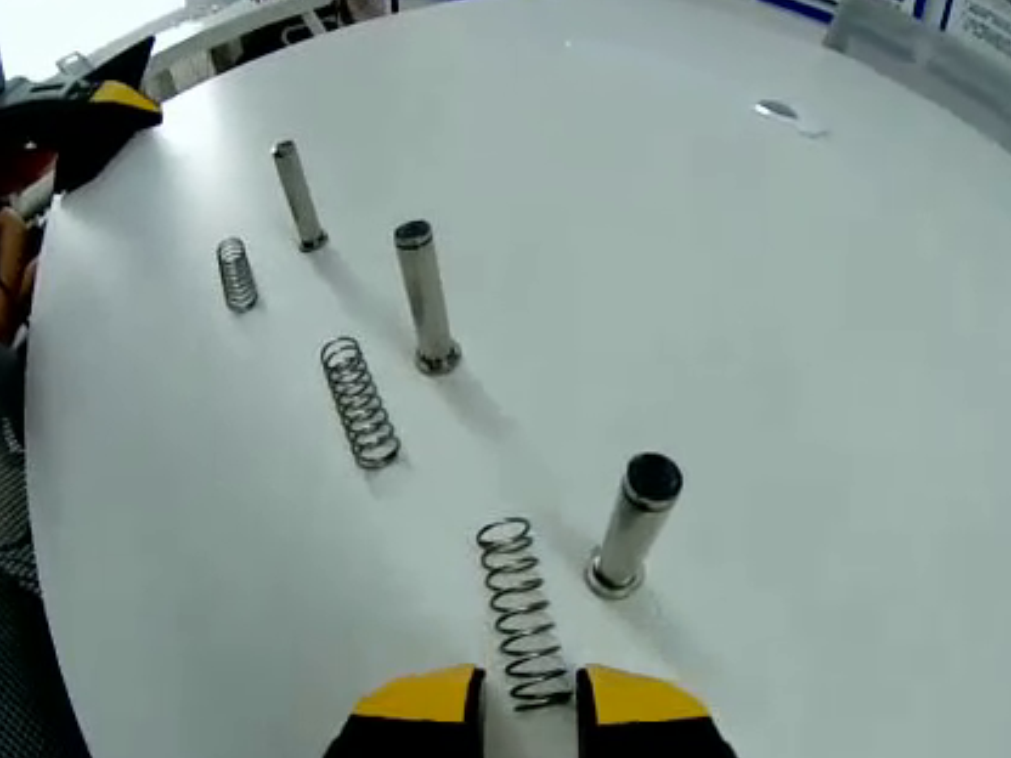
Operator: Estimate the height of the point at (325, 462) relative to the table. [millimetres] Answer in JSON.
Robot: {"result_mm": 0}
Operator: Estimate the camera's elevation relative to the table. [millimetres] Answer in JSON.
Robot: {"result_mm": 141}
